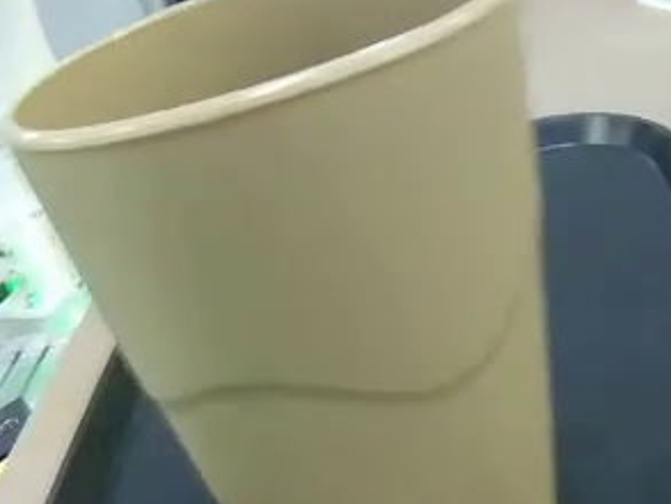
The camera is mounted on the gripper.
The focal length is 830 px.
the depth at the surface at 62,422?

32.8cm.

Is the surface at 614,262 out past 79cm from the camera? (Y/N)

N.

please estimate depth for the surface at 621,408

25.4cm.

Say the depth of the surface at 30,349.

68.5cm.

